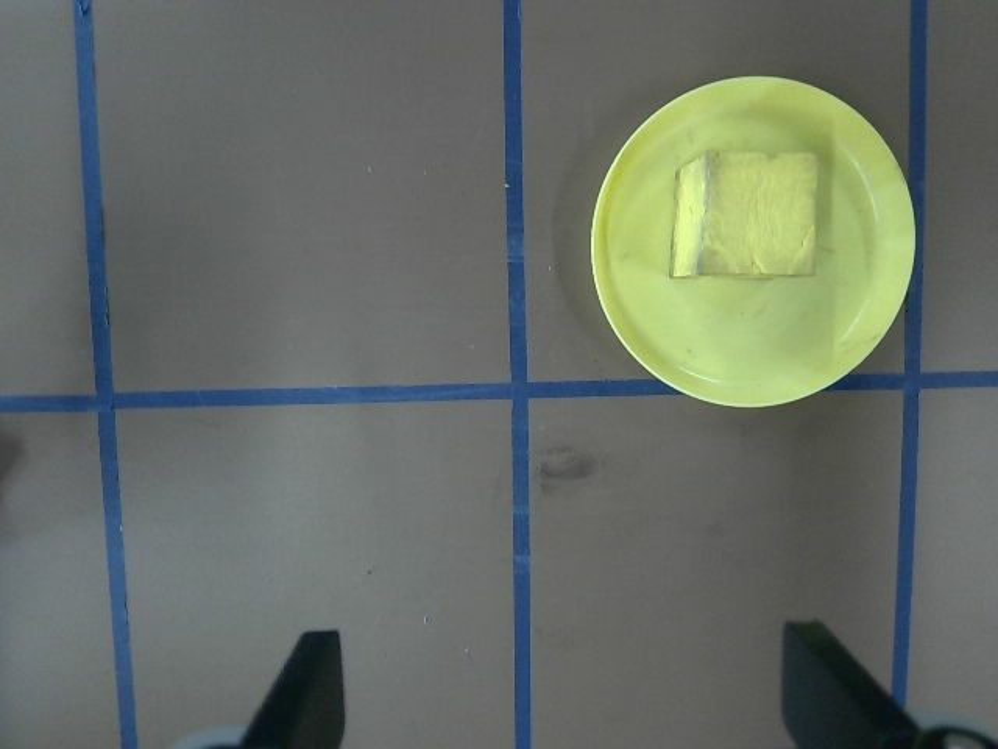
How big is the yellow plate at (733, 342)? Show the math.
True span ≈ 18.4 cm
Edge pixels: (636, 357), (869, 124)
Span in the image = √((869 − 636)² + (357 − 124)²) = 330 px
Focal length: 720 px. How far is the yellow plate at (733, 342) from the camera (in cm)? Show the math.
Distance = focal length × true span ÷ span in the image = 720 × 18.4 ÷ 330 = 40.1 cm
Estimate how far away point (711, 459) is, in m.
0.44
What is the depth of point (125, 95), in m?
0.41
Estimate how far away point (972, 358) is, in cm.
43.6
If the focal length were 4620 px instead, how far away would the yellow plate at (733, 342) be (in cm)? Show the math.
Distance = focal length × true span ÷ span in the image = 4620 × 18.4 ÷ 330 = 257.6 cm
